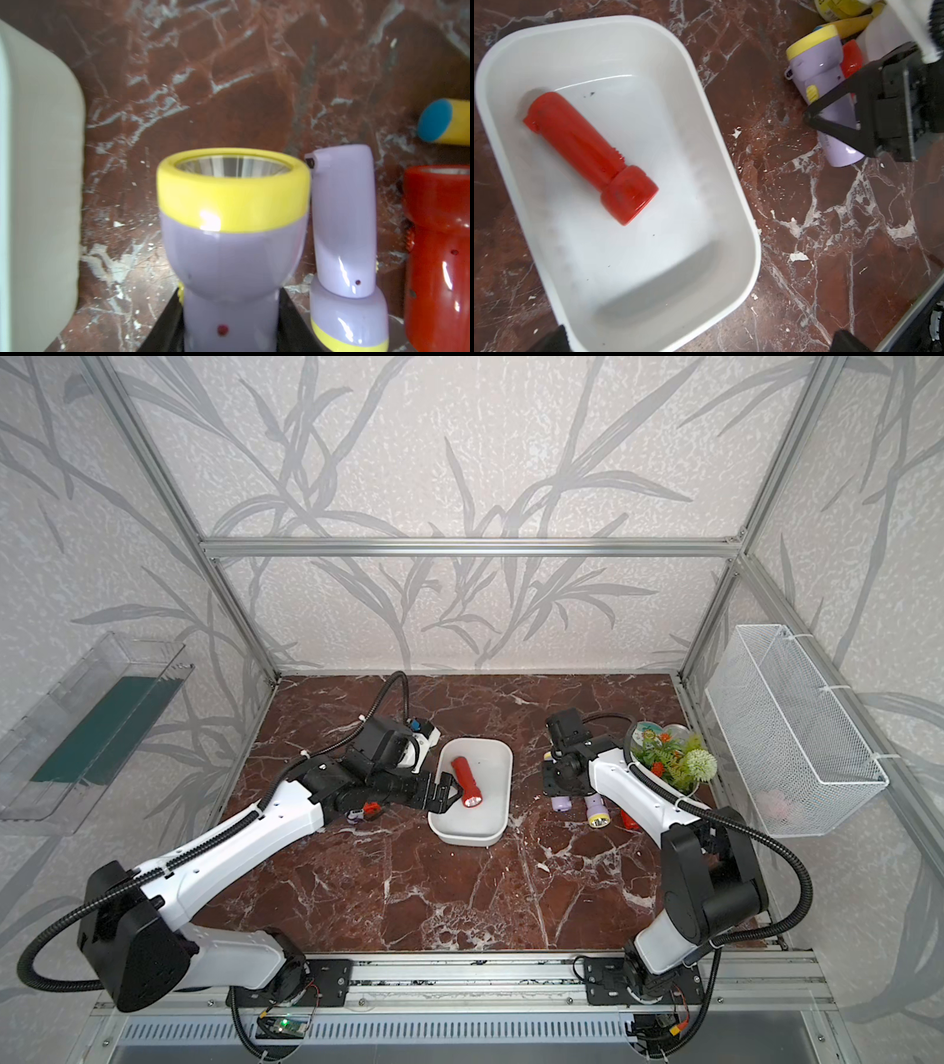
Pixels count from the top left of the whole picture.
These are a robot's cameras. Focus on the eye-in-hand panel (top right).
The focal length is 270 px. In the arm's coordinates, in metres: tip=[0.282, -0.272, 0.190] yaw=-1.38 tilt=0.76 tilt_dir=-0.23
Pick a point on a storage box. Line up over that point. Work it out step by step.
Storage box: at (732, 184)
Going straight down, the gripper lands at: (630, 286)
Gap right in the picture ≈ 0.077 m
Gap up in the picture ≈ 0.085 m
Picture right, in the arm's axes = (cos(yaw), sin(yaw)) = (cos(-1.38), sin(-1.38)) = (0.190, -0.982)
Picture up, in the arm's axes = (-sin(yaw), cos(yaw)) = (0.982, 0.190)
Move = gap right × picture right + gap up × picture up = 0.077 × (0.190, -0.982) + 0.085 × (0.982, 0.190) = (0.098, -0.059) m
Target = tip + move = (0.282, -0.272) + (0.098, -0.059) = (0.380, -0.331) m
Distance to move = √(0.098² + (-0.059)²) = 0.114 m
Lined up to begin with (within 0.02 m)? 0.114 ≥ 0.02, so no
